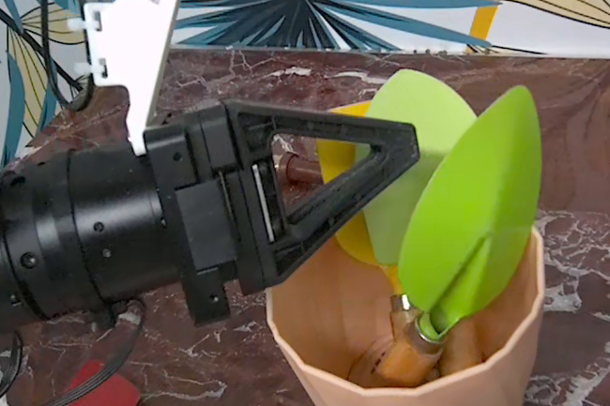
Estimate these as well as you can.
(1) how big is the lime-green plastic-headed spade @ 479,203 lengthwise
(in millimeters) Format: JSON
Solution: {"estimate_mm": 113}
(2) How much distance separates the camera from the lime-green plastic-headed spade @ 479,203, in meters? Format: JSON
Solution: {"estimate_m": 0.261}
